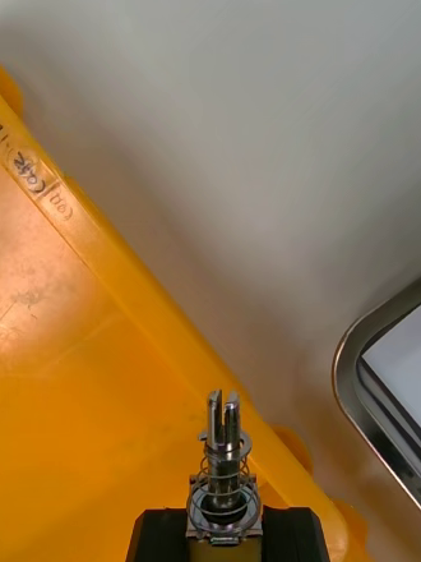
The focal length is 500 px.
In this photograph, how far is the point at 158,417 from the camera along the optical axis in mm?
287

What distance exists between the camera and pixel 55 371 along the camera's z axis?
0.281 m

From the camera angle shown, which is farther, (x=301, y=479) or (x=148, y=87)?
(x=148, y=87)

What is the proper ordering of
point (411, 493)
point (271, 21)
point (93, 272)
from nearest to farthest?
point (93, 272) < point (271, 21) < point (411, 493)

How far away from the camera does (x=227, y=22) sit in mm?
243

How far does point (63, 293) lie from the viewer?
0.271m

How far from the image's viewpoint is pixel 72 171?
0.852ft

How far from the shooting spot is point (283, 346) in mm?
278

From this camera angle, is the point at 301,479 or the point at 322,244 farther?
the point at 322,244

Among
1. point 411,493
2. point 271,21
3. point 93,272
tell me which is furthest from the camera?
point 411,493

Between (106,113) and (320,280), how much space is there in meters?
0.140

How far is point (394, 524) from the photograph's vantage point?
0.992ft

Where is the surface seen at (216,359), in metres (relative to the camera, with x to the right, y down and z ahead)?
(0.003, 0.033, 0.212)

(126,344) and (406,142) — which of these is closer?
(406,142)

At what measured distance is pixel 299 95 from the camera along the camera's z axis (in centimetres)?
24.9

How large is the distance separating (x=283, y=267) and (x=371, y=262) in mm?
47

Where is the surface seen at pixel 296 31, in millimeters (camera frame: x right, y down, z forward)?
(42, -121, 243)

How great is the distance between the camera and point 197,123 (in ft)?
0.831

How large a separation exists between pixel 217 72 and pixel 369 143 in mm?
84

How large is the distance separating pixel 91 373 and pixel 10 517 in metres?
0.108

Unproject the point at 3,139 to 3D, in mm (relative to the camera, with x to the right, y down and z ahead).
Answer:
(-77, -52, 189)

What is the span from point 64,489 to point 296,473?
0.153 metres

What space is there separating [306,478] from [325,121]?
171 millimetres
